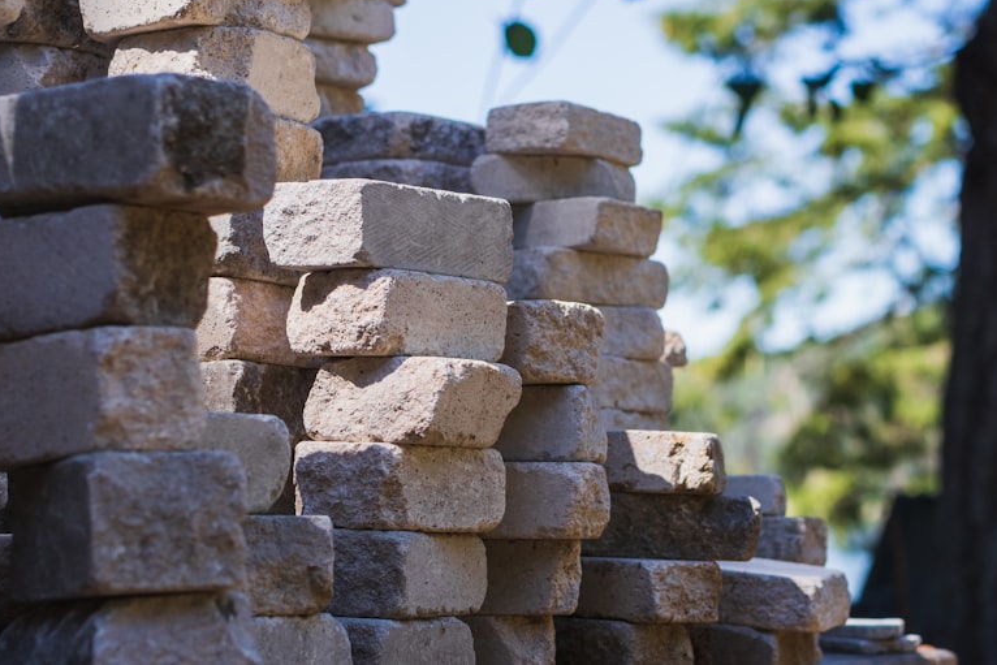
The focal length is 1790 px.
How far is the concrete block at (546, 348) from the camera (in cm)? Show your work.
Endpoints: (504, 341), (602, 341)
Actual span: about 25.8 cm
Span in the image = 602 - 504 = 98 px
Distance = focal length * actual span / span in the image = 1790 * 25.8 / 98 = 471.2 cm
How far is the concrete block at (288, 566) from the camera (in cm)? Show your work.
Endpoints: (288, 515), (288, 616)
Actual span: about 22.1 cm
Span in the image = 616 - 515 = 101 px
Distance = focal length * actual span / span in the image = 1790 * 22.1 / 101 = 391.7 cm
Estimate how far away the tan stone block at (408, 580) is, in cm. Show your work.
Endpoints: (333, 573), (486, 579)
Actual span: about 36.8 cm
Span in the image = sqrt((486 - 333)^2 + (579 - 573)^2) = 153 px
Distance = focal length * actual span / span in the image = 1790 * 36.8 / 153 = 430.5 cm
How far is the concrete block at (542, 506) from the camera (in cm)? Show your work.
Endpoints: (505, 502), (610, 503)
Actual span: about 27.3 cm
Span in the image = sqrt((610 - 505)^2 + (503 - 502)^2) = 105 px
Distance = focal length * actual span / span in the image = 1790 * 27.3 / 105 = 465.4 cm
